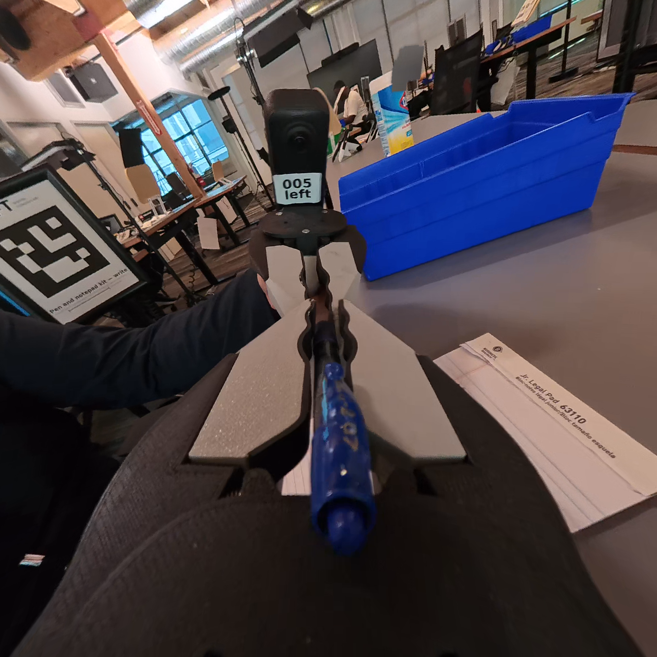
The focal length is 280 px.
farther of the point at [598, 247] and the point at [115, 432]: point at [115, 432]
excess range of the point at [412, 169] relative to the point at [311, 100] (centimetres): 27.4
which farther the point at [226, 298] vs the point at [230, 435]: point at [226, 298]
camera depth of the point at [17, 26] (centimetres): 322.7
